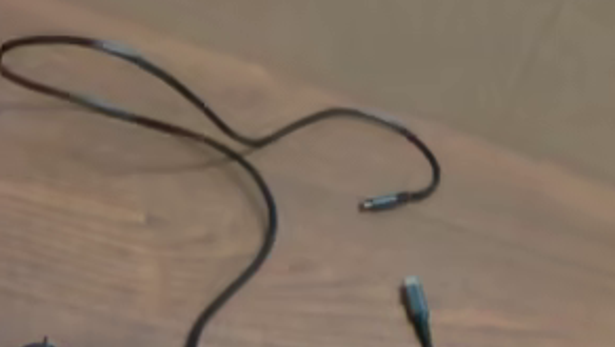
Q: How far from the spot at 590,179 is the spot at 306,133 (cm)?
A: 28.5cm
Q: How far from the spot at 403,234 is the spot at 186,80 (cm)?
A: 22.4cm
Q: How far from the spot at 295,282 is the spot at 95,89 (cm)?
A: 22.6cm
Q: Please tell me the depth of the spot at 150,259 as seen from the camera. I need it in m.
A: 0.394m
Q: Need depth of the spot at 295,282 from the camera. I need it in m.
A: 0.407m
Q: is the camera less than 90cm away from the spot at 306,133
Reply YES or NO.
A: YES
